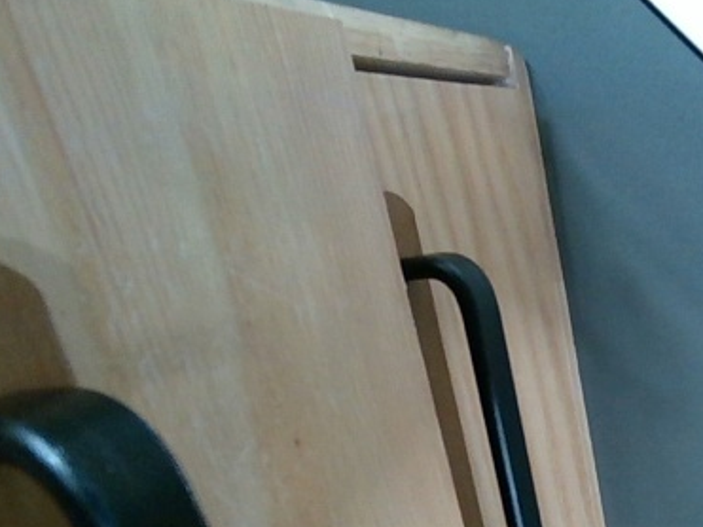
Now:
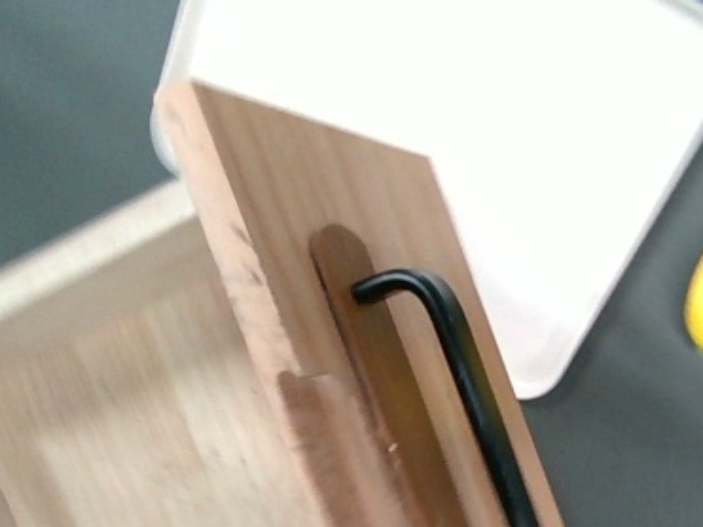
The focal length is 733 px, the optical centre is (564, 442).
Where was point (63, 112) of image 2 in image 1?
out of view
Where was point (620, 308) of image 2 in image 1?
out of view
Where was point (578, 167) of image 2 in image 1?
out of view
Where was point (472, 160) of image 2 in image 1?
out of view
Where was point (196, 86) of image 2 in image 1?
out of view
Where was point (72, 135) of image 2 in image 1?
out of view
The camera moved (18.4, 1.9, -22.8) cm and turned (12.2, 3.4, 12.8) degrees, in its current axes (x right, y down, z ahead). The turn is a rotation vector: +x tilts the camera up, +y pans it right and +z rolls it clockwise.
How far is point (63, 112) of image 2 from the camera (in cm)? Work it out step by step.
Match in image 1: out of view, so can't triangulate
Depth ≈ 58.7 cm
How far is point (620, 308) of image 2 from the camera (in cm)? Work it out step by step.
Match in image 1: out of view, so can't triangulate
Depth ≈ 48.6 cm
